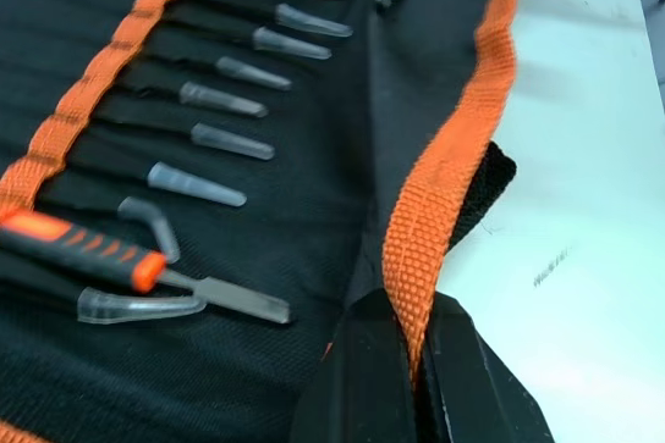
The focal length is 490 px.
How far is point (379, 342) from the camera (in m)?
0.069
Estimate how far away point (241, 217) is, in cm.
13.0
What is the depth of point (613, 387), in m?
0.116
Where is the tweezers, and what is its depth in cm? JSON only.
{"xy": [225, 142], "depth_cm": 14.1}
